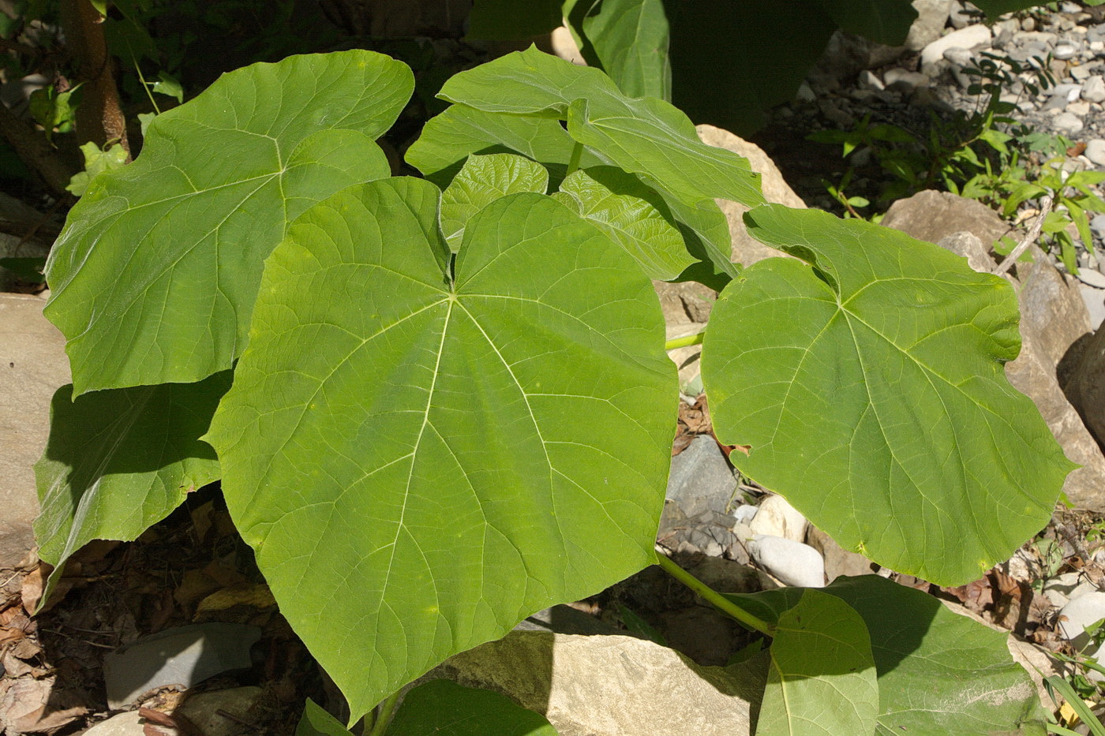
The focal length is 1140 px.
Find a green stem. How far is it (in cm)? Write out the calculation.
Position in the image: (715, 597)
Edges: (657, 558), (773, 636)
Size in pixels = √((773 - 657)² + (636 - 558)²) = 140 px
Real size ≈ 8.5 cm
Distance from the camera = focal length × real size / size in pixels = 1140 × 8.5 / 140 = 69.2 cm
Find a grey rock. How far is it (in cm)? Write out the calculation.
Position in the image: (176, 659)
Edges: (104, 680), (260, 633)
Size in pixels = √((260 - 104)² + (680 - 633)²) = 163 px
Real size ≈ 11.1 cm
Distance from the camera = focal length × real size / size in pixels = 1140 × 11.1 / 163 = 77.6 cm
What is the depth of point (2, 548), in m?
0.824
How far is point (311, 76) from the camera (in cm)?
67.5
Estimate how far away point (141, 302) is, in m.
0.586
